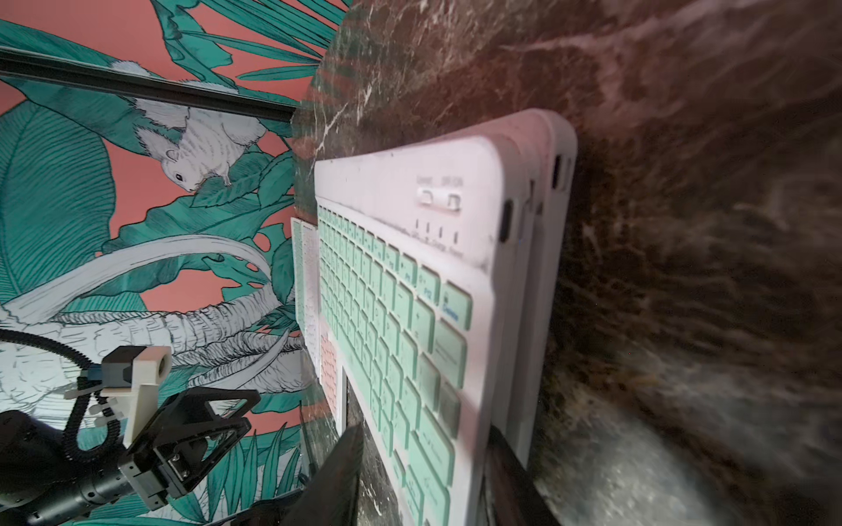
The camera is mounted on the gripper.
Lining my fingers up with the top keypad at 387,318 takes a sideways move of 15 mm to the left.
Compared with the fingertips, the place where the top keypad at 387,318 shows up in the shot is higher.
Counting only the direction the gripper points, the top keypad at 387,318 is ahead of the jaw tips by 55 mm.
